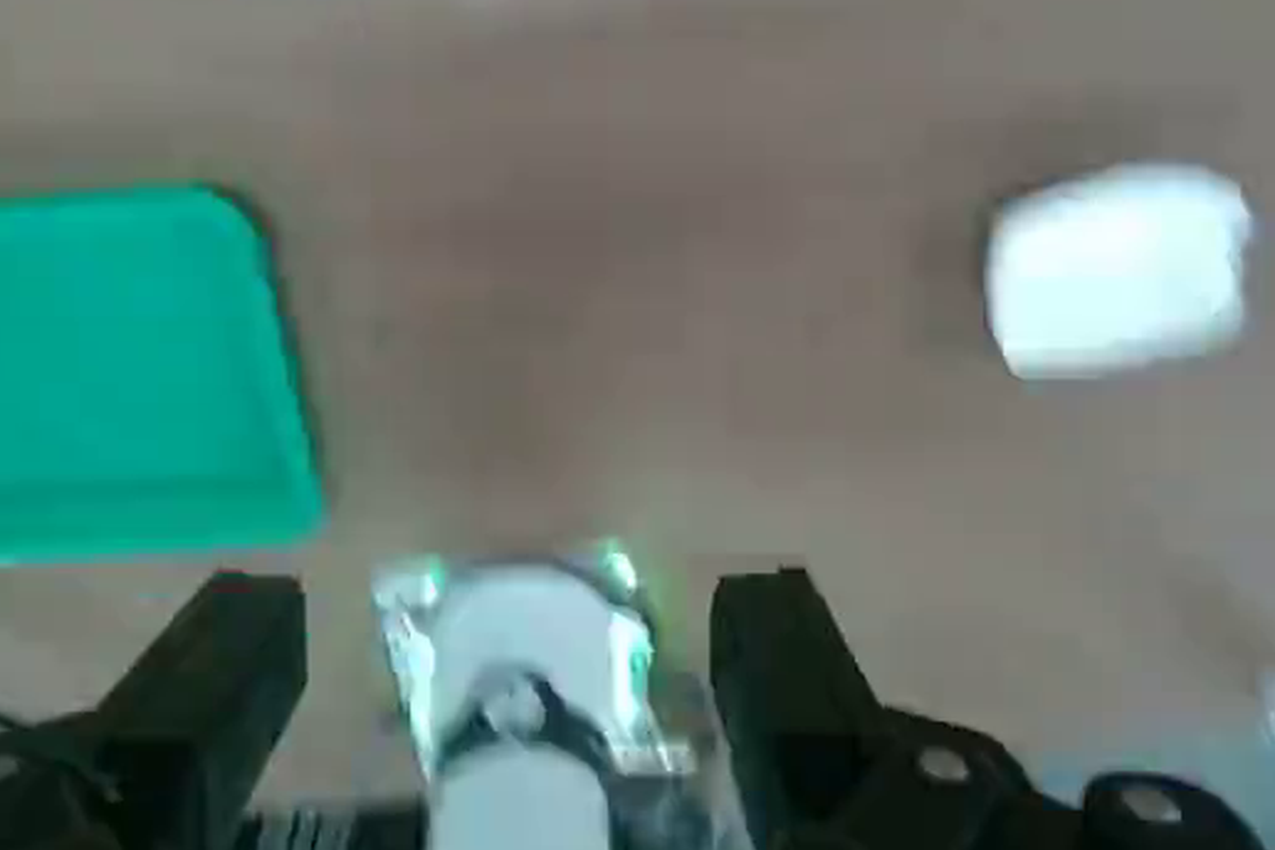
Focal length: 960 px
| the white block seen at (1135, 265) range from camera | 0.575 m |
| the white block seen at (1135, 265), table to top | 0.042 m |
